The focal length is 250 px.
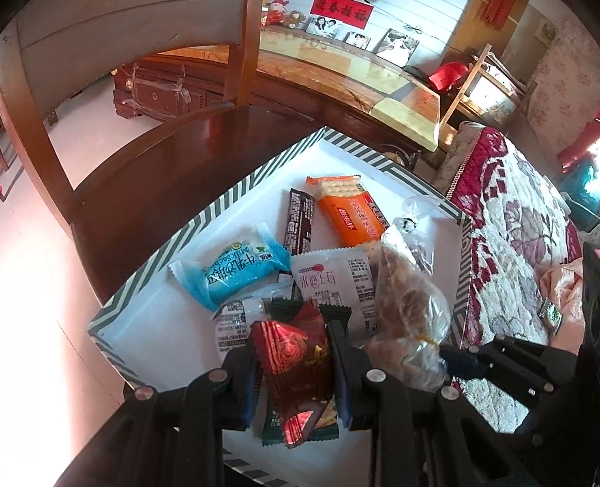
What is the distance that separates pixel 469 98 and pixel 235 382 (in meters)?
1.614

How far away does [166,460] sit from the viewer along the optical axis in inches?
1.73

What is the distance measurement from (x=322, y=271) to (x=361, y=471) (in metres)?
0.155

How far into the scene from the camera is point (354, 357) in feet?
0.279

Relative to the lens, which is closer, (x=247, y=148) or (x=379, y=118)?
(x=247, y=148)

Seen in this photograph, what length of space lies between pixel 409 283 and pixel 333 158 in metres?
0.219

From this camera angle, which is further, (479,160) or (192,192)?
(479,160)

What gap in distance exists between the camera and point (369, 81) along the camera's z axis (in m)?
0.604

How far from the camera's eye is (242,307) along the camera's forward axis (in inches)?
5.63

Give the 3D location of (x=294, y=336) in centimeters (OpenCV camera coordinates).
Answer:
(-0.2, 3.3, 8.4)

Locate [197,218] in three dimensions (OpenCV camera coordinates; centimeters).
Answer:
(-7.4, -1.9, 17.0)

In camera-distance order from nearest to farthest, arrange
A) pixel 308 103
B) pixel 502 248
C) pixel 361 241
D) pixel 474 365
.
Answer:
pixel 474 365 → pixel 361 241 → pixel 502 248 → pixel 308 103

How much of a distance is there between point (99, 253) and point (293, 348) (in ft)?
0.666

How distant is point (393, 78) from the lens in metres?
0.789

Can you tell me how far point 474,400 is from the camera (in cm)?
17.6

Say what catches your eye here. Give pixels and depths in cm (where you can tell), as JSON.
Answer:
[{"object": "red floral blanket", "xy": [514, 237]}, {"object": "white packet", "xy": [336, 289], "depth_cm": 17.2}, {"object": "red packet", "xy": [295, 362], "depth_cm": 8.1}, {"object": "orange cracker pack", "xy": [348, 212], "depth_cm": 22.9}, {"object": "dark bar", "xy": [299, 224], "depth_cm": 22.4}, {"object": "dark wooden counter", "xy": [157, 168], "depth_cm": 24.3}]

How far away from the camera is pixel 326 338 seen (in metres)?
0.101

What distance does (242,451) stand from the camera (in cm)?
11.1
